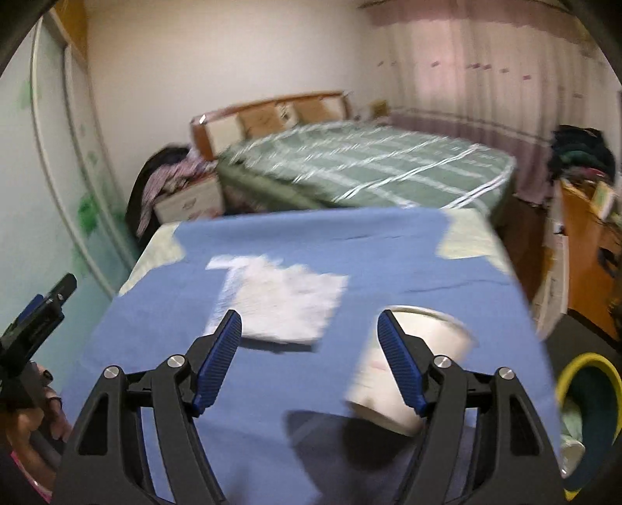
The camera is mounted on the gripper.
Going by depth from the camera, is the surface at (268,223) the nearer one relative to the surface at (210,91)?
A. Yes B. No
A
which one closer to camera, the surface at (338,129) or the surface at (343,107)?
A. the surface at (343,107) B. the surface at (338,129)
B
How far away from the viewer does the surface at (242,105) sit?
A. 0.97 meters B. 1.41 meters C. 2.95 meters D. 2.04 meters
D
Camera distance of the surface at (166,154)?
A. 1.65 meters B. 7.29 meters C. 4.44 meters D. 2.71 meters
A
